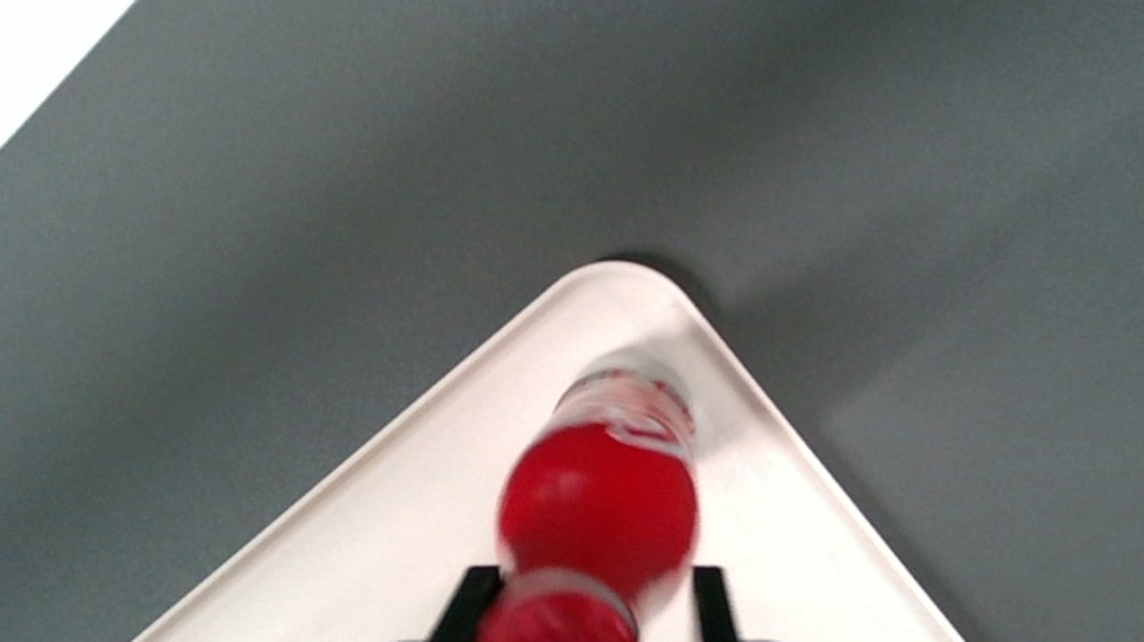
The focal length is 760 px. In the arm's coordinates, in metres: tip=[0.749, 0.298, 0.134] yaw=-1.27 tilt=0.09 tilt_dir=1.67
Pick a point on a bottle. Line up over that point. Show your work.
Bottle: at (596, 514)
Spot straight below the gripper: (586, 606)
Gap right in the picture ≈ 0.002 m
Gap up in the picture ≈ 0.018 m
Picture right, in the arm's axes = (cos(yaw), sin(yaw)) = (cos(-1.27), sin(-1.27)) = (0.296, -0.955)
Picture up, in the arm's axes = (-sin(yaw), cos(yaw)) = (0.955, 0.296)
Move = gap right × picture right + gap up × picture up = 0.002 × (0.296, -0.955) + 0.018 × (0.955, 0.296) = (0.018, 0.003) m
Target = tip + move = (0.749, 0.298) + (0.018, 0.003) = (0.767, 0.301) m
Distance to move = √(0.018² + 0.003²) = 0.018 m
Lined up before moving (within 0.02 m)? 0.018 < 0.02, so yes
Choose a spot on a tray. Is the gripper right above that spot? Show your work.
Tray: at (334, 603)
Spot straight below the gripper: (586, 606)
Gap right in the picture ≈ -0.135 m
Gap up in the picture ≈ -0.071 m
Picture right, in the arm's axes = (cos(yaw), sin(yaw)) = (cos(-1.27), sin(-1.27)) = (0.296, -0.955)
Picture up, in the arm's axes = (-sin(yaw), cos(yaw)) = (0.955, 0.296)
Move = gap right × picture right + gap up × picture up = -0.135 × (0.296, -0.955) + (-0.071) × (0.955, 0.296) = (-0.108, 0.108) m
Target = tip + move = (0.749, 0.298) + (-0.108, 0.108) = (0.641, 0.406) m
Distance to move = √((-0.108)² + 0.108²) = 0.153 m
Lined up (within 0.02 m)? 0.153 ≥ 0.02, so no
